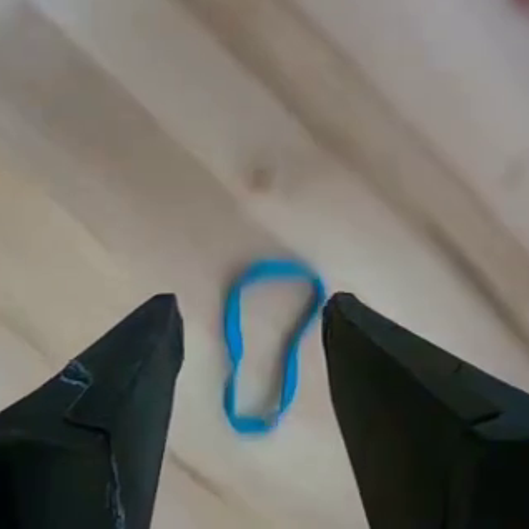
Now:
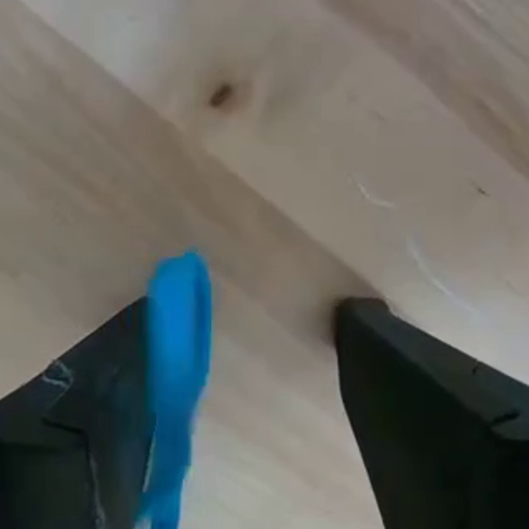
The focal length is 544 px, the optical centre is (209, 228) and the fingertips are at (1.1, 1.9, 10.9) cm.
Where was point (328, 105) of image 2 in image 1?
[312, 191]
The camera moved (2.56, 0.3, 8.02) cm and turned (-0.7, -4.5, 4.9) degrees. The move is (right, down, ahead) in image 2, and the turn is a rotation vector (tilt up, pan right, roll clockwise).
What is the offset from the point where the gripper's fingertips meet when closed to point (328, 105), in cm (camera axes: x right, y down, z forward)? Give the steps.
In image 1: (312, 191)
Lens distortion: small
Without the rotation = (312, 191) rotated by (0.7, 4.5, -4.9) degrees = (353, 173)
Parallax in y = 173 - 105 = 68 px
Pixels from centre = 173 - 228 = -55 px
Depth = (focal length · move down - pixels from centre · move ahead) / parallax = (544 · 0.3 - (-55) · 8.02) / 68 = (163.2 - (-441.1)) / 68 = 604.3 / 68 = 8.9 cm
Right of the camera = (x - centre x) · depth / focal length = (328 - 209) · 8.9 / 544 = 1.9 cm
Down from the camera = (y - centre y) · depth / focal length = (105 - 228) · 8.9 / 544 = -2.0 cm
From the fingertips = (right, down, depth) - fingertips = (1.9, -2.0, 8.9) - (1.1, 1.9, 10.9) = (0.8, -3.9, -2.0) cm
Between the fingers? no
